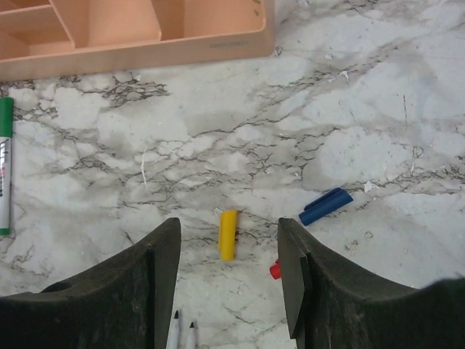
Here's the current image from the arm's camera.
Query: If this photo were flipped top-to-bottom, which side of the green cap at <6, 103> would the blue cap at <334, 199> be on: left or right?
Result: Right.
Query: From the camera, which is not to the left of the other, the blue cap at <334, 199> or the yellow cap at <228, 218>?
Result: The blue cap.
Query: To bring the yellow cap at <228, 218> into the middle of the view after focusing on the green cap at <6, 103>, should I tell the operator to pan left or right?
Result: Right.
